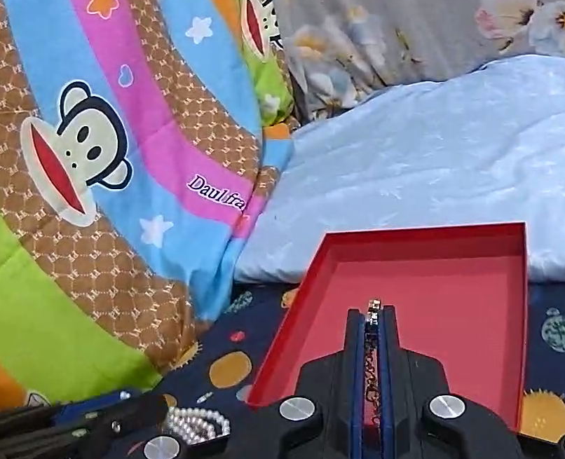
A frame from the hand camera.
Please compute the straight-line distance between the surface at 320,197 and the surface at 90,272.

I get 388 millimetres.

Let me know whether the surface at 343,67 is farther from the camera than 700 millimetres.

Yes.

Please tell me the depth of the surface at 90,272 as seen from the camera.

Approximately 559 millimetres.

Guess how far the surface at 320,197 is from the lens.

It's about 728 millimetres away.

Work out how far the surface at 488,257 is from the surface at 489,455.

Just about 437 millimetres.

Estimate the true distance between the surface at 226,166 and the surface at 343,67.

My estimate is 624 millimetres.

